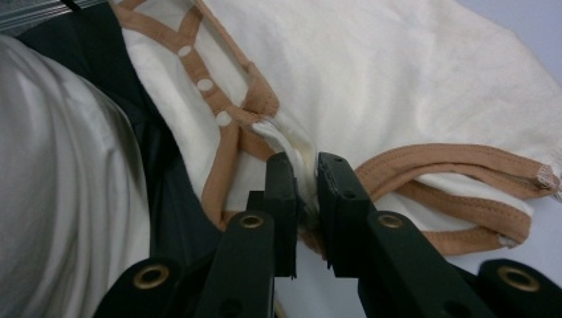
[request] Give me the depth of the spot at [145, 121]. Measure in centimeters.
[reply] 27.4 centimeters
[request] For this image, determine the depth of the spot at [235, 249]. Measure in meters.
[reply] 0.061 meters
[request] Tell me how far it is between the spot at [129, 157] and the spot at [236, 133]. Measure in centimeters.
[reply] 12.8 centimeters
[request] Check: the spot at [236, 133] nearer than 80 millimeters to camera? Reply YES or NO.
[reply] NO
